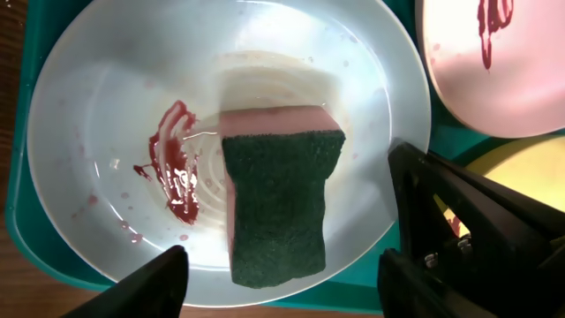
Operator: ok so the point at (372, 180) and the point seen at (98, 97), which one is further away from the camera in this shot
Robot: the point at (372, 180)
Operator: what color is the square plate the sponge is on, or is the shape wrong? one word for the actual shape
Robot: Round
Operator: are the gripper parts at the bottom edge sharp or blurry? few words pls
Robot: Blurry, out of focus
Operator: What's the depth of the sponge seen at (279, 203) in this frame?
Robot: 137 mm
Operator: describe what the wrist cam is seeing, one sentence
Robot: A pink sponge with a dark green scouring side rests on a white plate with red smears, set in a teal tray with a pink dish and a yellow dish partly visible at the right, and black gripper parts in the foreground.
